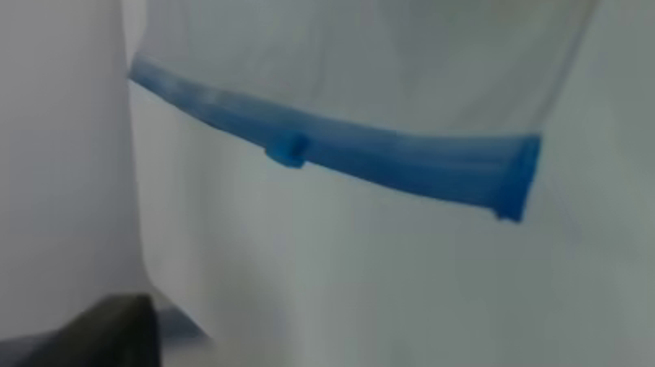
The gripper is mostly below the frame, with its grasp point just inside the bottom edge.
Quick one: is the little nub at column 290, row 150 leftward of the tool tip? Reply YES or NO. YES
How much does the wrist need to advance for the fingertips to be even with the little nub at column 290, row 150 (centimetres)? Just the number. 7.3
